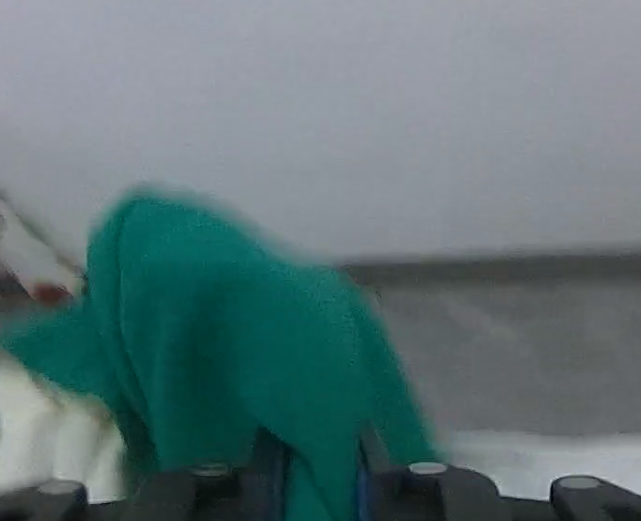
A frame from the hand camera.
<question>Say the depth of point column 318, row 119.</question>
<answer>It's about 1270 mm away.</answer>
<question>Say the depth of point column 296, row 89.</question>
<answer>It's about 1244 mm away.</answer>
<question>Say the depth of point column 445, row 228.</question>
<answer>It's about 1334 mm away.</answer>
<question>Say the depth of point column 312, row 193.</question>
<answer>It's about 1369 mm away.</answer>
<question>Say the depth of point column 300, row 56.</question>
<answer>It's about 1205 mm away.</answer>
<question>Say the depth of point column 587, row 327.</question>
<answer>It's about 1241 mm away.</answer>
